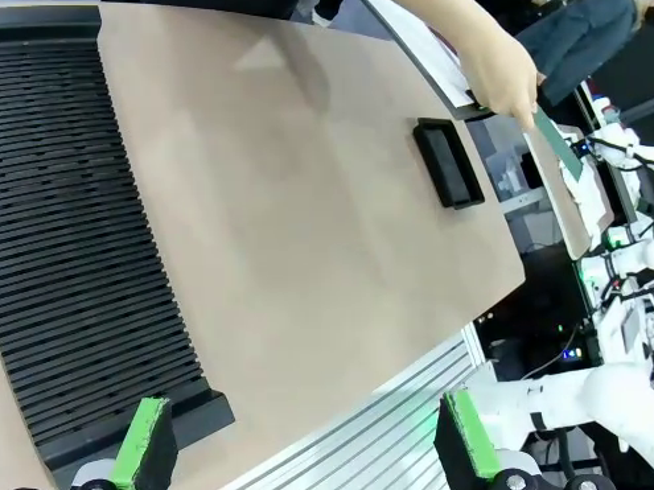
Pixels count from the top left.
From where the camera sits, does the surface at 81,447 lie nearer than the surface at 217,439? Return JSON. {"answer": true}
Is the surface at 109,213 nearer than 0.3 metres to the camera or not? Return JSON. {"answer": false}
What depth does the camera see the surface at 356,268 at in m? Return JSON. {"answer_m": 0.670}
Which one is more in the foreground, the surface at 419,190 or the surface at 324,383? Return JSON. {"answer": "surface at 324,383"}
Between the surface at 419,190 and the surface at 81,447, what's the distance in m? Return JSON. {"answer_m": 0.681}
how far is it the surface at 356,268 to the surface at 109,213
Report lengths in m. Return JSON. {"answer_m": 0.353}
